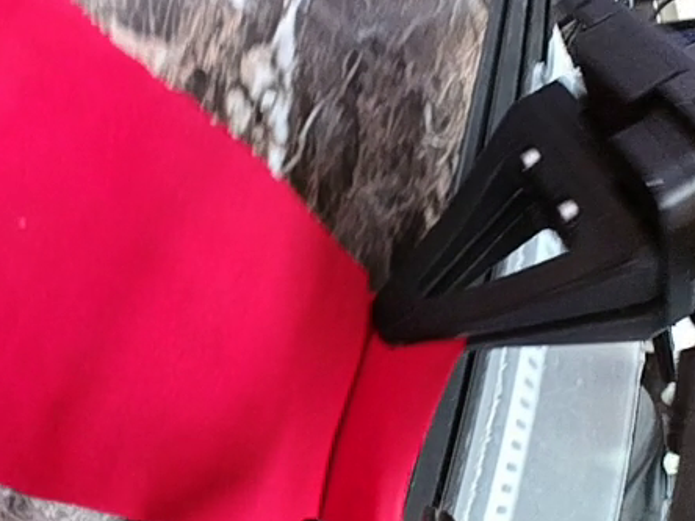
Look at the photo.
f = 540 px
Is it the case that pixel (349, 221) is closer to the camera than pixel (96, 8)? True or false? Answer: False
Pick the nearer of pixel (69, 305) and pixel (326, 271). Answer: I'd say pixel (69, 305).
Pixel (471, 43) and pixel (373, 13): which one is nearer to the camera? Answer: It's pixel (373, 13).
Distance from camera to pixel (215, 188): does it exceed 15 cm? True or false? Answer: False
Straight-line distance, pixel (373, 13) to pixel (96, 8)? Answer: Roughly 10.1 cm in a straight line.
Distance between pixel (326, 271) and pixel (471, 43) please Answer: Looks like 14.8 cm.
